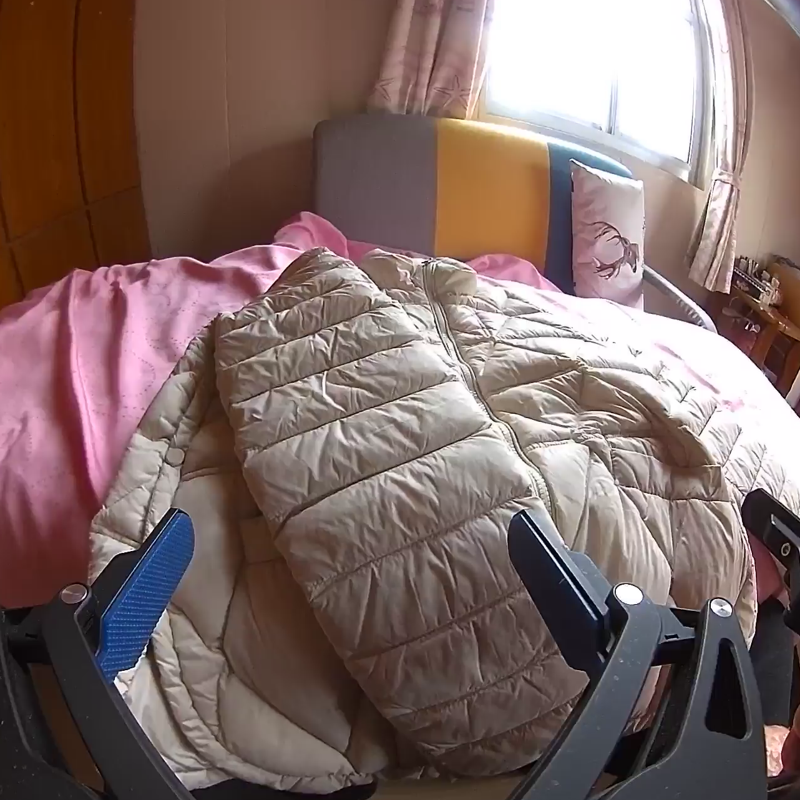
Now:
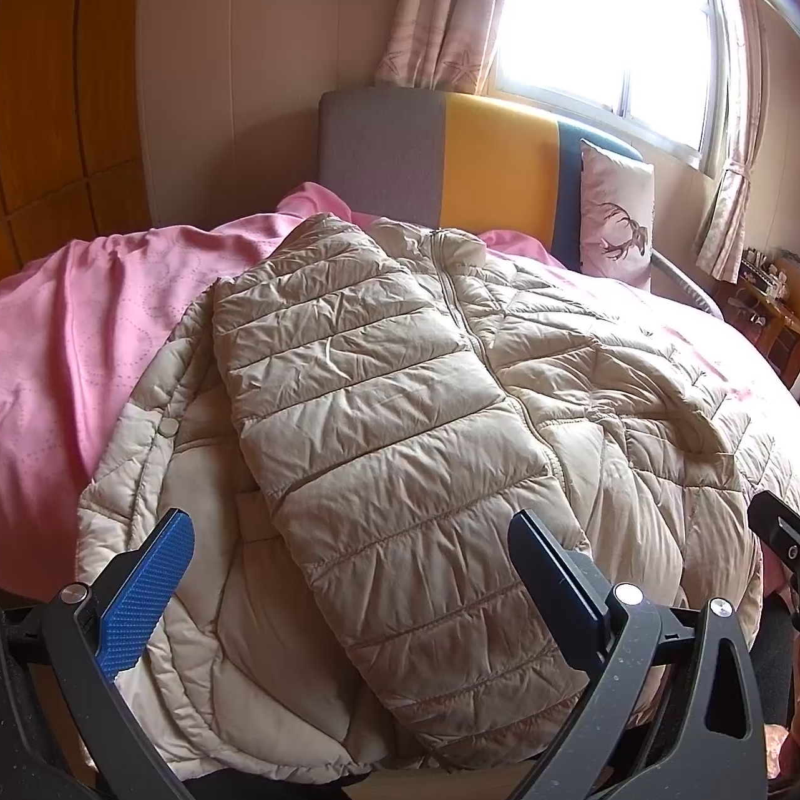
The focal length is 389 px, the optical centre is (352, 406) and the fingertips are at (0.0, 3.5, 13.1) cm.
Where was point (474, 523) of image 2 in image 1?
[461, 542]
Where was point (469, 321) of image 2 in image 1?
[460, 349]
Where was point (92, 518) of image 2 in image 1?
[103, 542]
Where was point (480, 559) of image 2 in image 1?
[468, 575]
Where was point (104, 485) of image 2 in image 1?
[115, 511]
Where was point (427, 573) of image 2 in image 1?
[418, 589]
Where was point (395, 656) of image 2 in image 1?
[391, 666]
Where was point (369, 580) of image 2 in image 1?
[365, 597]
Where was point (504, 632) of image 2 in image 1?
[494, 643]
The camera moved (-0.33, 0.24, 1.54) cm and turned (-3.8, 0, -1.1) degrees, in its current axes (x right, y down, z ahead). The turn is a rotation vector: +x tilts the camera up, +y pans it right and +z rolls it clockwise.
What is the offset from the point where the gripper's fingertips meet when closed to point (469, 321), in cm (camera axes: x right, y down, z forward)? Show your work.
Same point in image 1: (460, 349)
Lens distortion: small
Corrected for the turn = (460, 349) rotated by (3.8, 0, 1.1) degrees = (463, 324)
Shift in x = 463 - 469 = -6 px, too small to triangulate
Estimated depth ~ 33.0 cm
Right of the camera ~ 10.4 cm
Down from the camera ~ -7.6 cm
From the fingertips = (right, down, depth) - fingertips = (10.4, -7.6, 33.0) - (0.0, 3.5, 13.1) = (10.4, -11.1, 19.9) cm
Would closing now pinch that exact spot? no
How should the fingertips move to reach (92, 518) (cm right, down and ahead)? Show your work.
Same point in image 1: (103, 542)
Lens distortion: large, but it has little effect on this depth
Corrected for the turn = (103, 542) rotated by (3.8, 0, 1.1) degrees = (106, 509)
Shift in x = 106 - 92 = 14 px
Pixels from centre = 106 - 352 = -246 px
Depth = (focal length * move right - pixels from centre * move ahead) / shift = (389 * (-0.33) - (-246) * 1.54) / 14 = (-128.37 - (-378.84)) / 14 = 250.47 / 14 = 17.9 cm
Right of the camera ~ -15.0 cm
Down from the camera ~ 6.5 cm
From the fingertips = (right, down, depth) - fingertips = (-15.0, 6.5, 17.9) - (0.0, 3.5, 13.1) = (-15.0, 3.0, 4.8) cm
Would closing now pinch that exact spot? no
